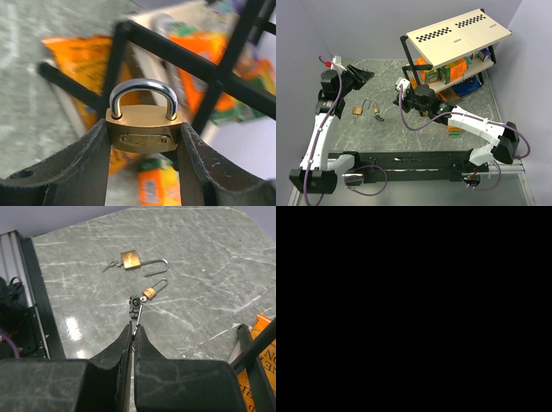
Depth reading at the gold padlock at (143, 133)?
13.1 cm
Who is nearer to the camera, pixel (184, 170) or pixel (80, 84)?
pixel (184, 170)
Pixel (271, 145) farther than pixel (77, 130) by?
27.1 cm
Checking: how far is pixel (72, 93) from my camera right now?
47.9 cm
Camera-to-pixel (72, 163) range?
8.8 cm
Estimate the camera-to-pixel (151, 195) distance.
62.0 cm
